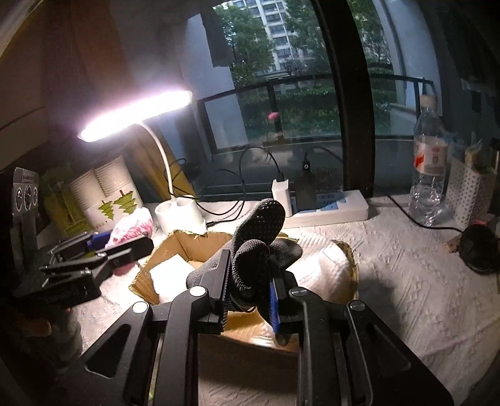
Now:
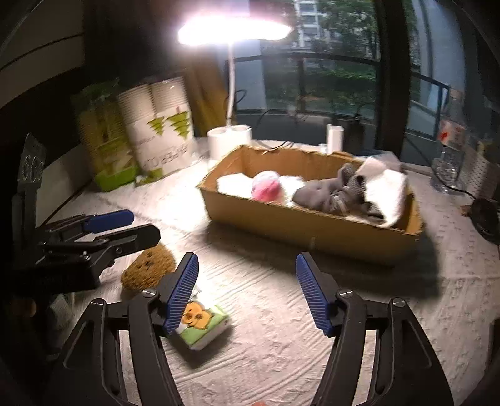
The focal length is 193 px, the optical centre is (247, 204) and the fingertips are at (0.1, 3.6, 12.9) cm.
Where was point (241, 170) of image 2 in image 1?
[180, 252]
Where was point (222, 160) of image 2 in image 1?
[158, 249]
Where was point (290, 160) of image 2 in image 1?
[219, 243]
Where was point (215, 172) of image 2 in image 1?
[149, 264]
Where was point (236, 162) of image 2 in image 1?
[172, 248]
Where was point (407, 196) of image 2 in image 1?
[347, 283]
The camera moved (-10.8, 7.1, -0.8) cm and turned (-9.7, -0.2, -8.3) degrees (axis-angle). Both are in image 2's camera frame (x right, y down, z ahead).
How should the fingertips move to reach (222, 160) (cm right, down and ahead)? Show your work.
Match in image 1: (158, 249)
Lens distortion: too large to triangulate
Depth by eye ≈ 27.6 cm
Right of the camera = (x - centre x) · depth / focal length = (222 - 247) · 27.6 / 193 = -3.6 cm
Down from the camera = (y - centre y) · depth / focal length = (160 - 204) · 27.6 / 193 = -6.3 cm
Offset = (right, down, depth) - fingertips = (-3.6, -6.3, 27.6) - (0.1, 3.6, 12.9) = (-3.7, -9.9, 14.7) cm
Would closing now pinch that exact spot? no
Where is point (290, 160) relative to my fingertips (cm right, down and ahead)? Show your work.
Match in image 1: (219, 243)
Lens distortion: small
Corrected for the turn = (219, 243) rotated by (9.7, 0.2, 8.3) degrees = (217, 206)
Parallax in x = 217 - 290 = -73 px
Pixels from centre = 217 - 247 = -30 px
Depth = (focal length · move right - pixels from centre · move ahead) / parallax = (193 · (-10.8) - (-30) · (-0.8)) / (-73) = (-2084.4 - 24) / (-73) = -2108.4 / (-73) = 28.9 cm
Right of the camera ≈ 6.7 cm
Down from the camera ≈ -6.8 cm
Offset = (right, down, depth) - fingertips = (6.7, -6.8, 28.9) - (0.1, 3.6, 12.9) = (6.6, -10.4, 16.0) cm
Would closing now pinch that exact spot? no
